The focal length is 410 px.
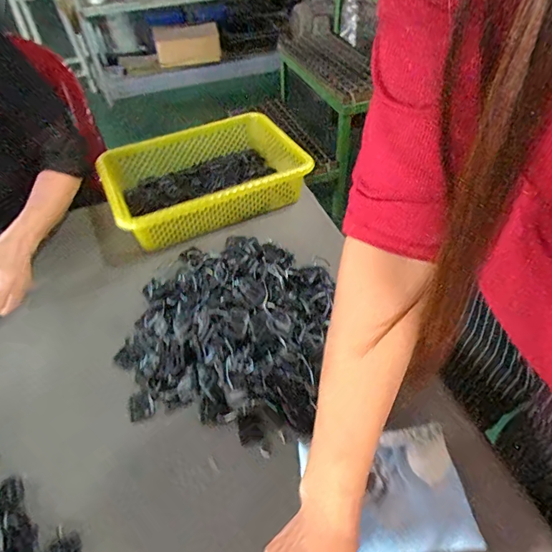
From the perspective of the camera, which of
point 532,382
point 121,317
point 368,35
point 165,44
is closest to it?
point 532,382

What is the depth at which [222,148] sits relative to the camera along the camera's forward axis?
2.876 ft

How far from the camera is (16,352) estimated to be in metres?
0.633

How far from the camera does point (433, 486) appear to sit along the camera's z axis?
16.25 inches

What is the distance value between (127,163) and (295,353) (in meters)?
0.517

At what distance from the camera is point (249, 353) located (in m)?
0.513

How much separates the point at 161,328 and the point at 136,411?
0.110m

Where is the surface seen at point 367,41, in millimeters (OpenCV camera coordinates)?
(459, -1183, 2034)

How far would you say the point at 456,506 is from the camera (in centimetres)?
40.6

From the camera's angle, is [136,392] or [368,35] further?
[368,35]

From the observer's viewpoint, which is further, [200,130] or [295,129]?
[295,129]

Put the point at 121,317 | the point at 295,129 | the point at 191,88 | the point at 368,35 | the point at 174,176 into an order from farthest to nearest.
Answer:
the point at 191,88 → the point at 368,35 → the point at 295,129 → the point at 174,176 → the point at 121,317

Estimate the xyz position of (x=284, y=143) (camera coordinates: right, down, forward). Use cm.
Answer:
(1.7, -27.6, 84.7)

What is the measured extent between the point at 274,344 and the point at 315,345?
56 mm

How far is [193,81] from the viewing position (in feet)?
8.621

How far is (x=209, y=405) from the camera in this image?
506 mm

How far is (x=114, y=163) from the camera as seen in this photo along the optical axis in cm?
76.3

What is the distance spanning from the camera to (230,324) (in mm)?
529

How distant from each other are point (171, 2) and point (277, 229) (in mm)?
2319

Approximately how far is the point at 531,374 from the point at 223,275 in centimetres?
38.9

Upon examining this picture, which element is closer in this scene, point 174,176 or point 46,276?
point 46,276

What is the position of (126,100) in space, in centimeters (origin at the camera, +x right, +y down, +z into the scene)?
(-84.3, -99.0, 229.3)

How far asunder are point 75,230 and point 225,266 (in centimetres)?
35.6
